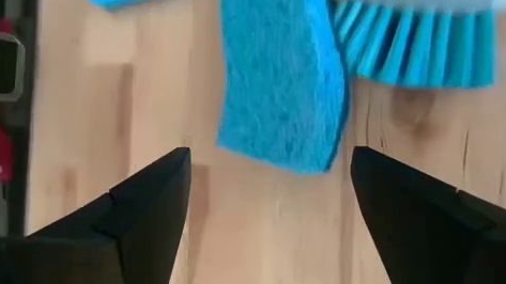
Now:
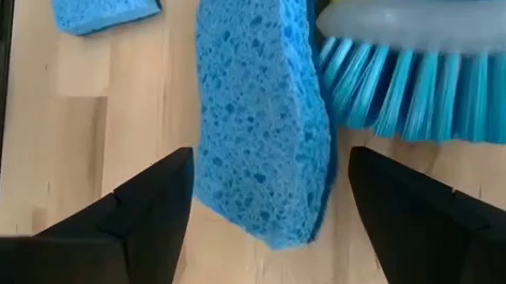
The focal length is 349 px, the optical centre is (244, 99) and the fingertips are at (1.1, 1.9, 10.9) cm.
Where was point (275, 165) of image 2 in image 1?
[297, 105]
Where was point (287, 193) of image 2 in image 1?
[309, 126]
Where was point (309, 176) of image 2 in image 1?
[328, 111]
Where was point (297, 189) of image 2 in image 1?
[318, 122]
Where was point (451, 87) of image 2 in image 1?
[444, 41]
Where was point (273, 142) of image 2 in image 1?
[296, 86]
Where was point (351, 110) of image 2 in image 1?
[361, 61]
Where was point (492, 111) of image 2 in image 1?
[477, 61]
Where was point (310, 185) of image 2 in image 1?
[328, 119]
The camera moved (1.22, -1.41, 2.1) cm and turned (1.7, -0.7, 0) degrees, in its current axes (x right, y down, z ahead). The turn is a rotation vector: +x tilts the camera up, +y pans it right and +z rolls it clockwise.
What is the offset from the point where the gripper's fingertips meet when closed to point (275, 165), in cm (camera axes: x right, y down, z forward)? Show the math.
Match in image 1: (297, 105)
Lens distortion: small
Without the rotation = (297, 105) rotated by (-1.7, 0.7, 0) degrees = (301, 115)
Shift in y = 115 - 165 = -50 px
Pixels from centre = 115 - 99 = 16 px
Depth = (focal length * move down - pixels from centre * move ahead) / shift = (349 * (-1.41) - 16 * 2.1) / (-50) = (-492.09 - 33.6) / (-50) = -525.69 / (-50) = 10.5 cm
Right of the camera = (x - centre x) * depth / focal length = (275 - 244) * 10.5 / 349 = 0.9 cm
Down from the camera = (y - centre y) * depth / focal length = (165 - 99) * 10.5 / 349 = 2.0 cm
From the fingertips = (right, down, depth) - fingertips = (0.9, 2.0, 10.5) - (1.1, 1.9, 10.9) = (-0.2, 0.1, -0.4) cm
Between the fingers? yes
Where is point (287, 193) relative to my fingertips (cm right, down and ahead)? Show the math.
Match in image 1: (309, 126)
Lens distortion: small
Without the rotation = (309, 126) rotated by (-1.7, 0.7, 0) degrees = (314, 137)
Shift in y = 137 - 193 = -56 px
Pixels from centre = 137 - 99 = 38 px
Depth = (focal length * move down - pixels from centre * move ahead) / shift = (349 * (-1.41) - 38 * 2.1) / (-56) = (-492.09 - 79.8) / (-56) = -571.89 / (-56) = 10.2 cm
Right of the camera = (x - centre x) * depth / focal length = (287 - 244) * 10.2 / 349 = 1.3 cm
Down from the camera = (y - centre y) * depth / focal length = (193 - 99) * 10.2 / 349 = 2.7 cm
From the fingertips = (right, down, depth) - fingertips = (1.3, 2.7, 10.2) - (1.1, 1.9, 10.9) = (0.2, 0.8, -0.7) cm
Between the fingers? yes
